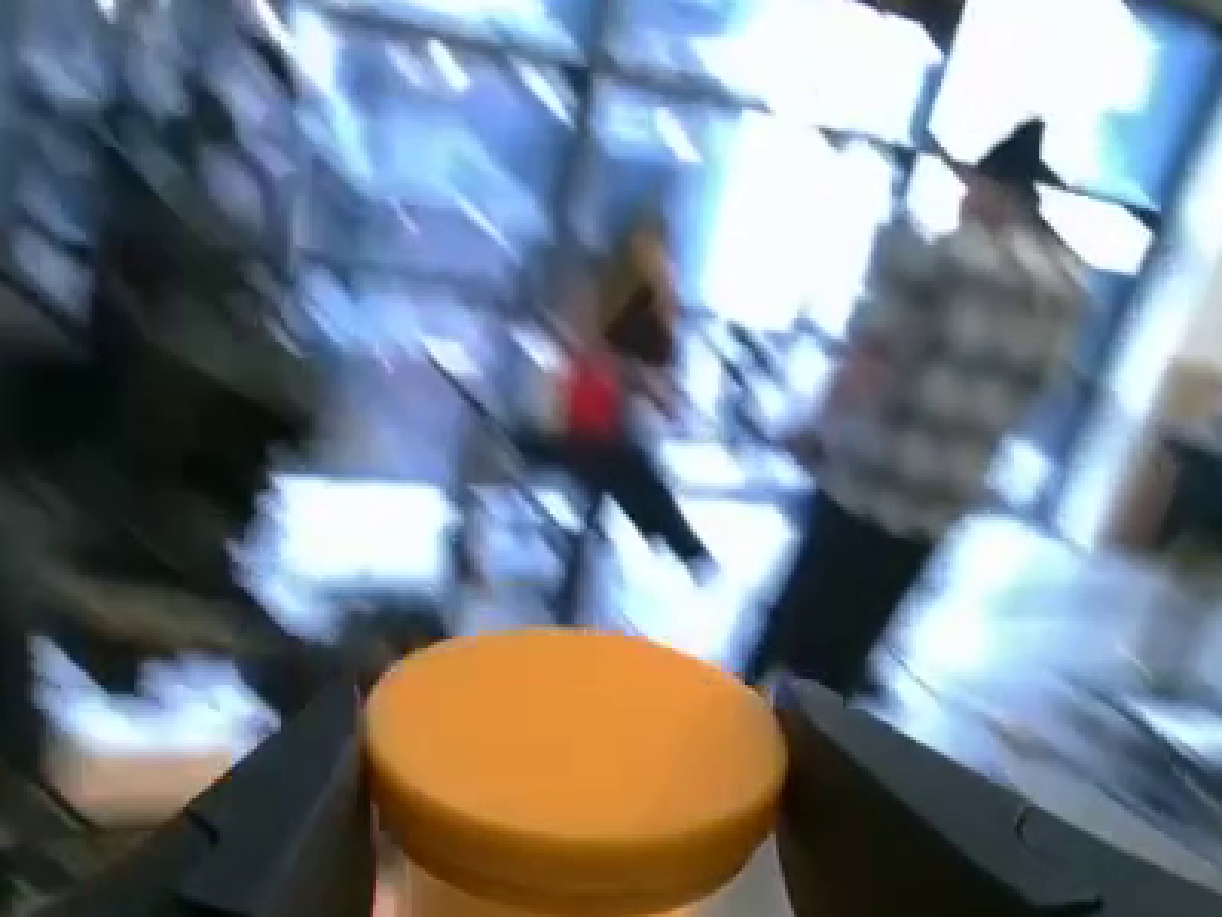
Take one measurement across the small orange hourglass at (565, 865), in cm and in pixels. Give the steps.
True size ≈ 3.2 cm
Edges: (407, 865), (743, 865)
Size in pixels = 743 − 407 = 336 px
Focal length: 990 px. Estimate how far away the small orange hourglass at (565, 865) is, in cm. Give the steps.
Depth = focal length × true size ÷ size in pixels = 990 × 3.2 ÷ 336 = 9.4 cm
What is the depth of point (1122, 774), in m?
2.83
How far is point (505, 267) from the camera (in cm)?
330.7
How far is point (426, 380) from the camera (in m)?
3.11
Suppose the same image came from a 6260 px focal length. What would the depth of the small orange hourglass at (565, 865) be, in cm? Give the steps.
Depth = focal length × true size ÷ size in pixels = 6260 × 3.2 ÷ 336 = 59.6 cm
